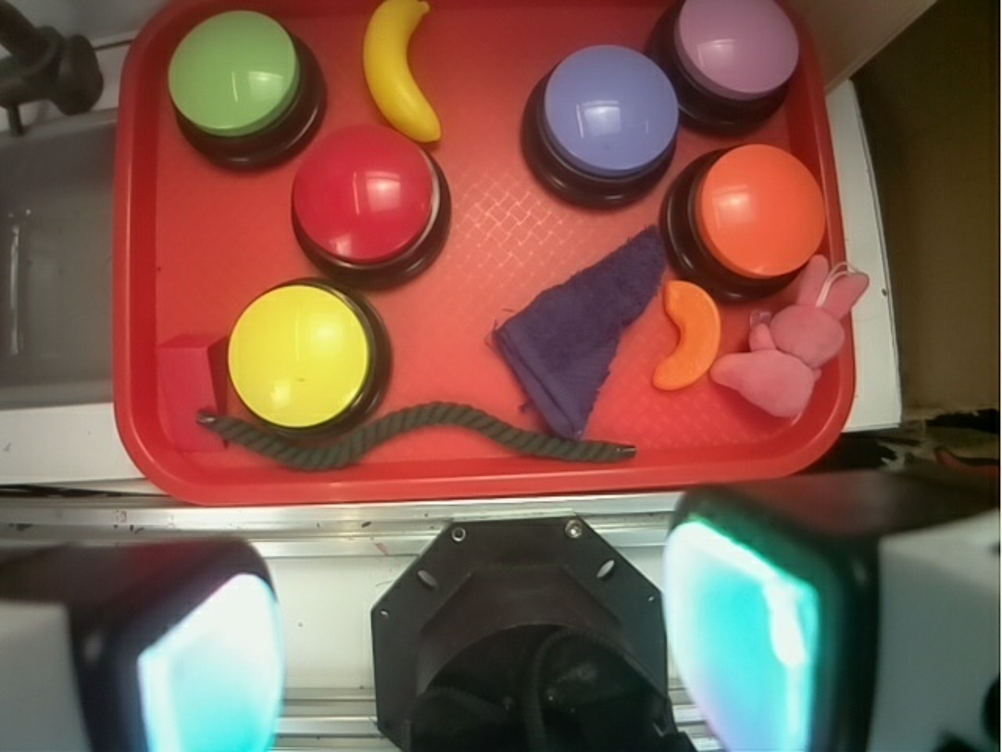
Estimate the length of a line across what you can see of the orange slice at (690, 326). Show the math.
True size ≈ 5.6 cm
Edges: (683, 388), (695, 285)
Apparent size = √((695 − 683)² + (388 − 285)²) = 104 px
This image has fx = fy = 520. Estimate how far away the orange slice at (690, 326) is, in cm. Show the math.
Distance = focal length × true size / apparent size = 520 × 5.6 / 104 = 28.0 cm
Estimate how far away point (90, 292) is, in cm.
28.6
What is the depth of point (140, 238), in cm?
27.9
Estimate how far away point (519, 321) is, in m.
0.276
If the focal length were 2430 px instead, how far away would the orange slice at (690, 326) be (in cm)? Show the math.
Distance = focal length × true size / apparent size = 2430 × 5.6 / 104 = 130.8 cm
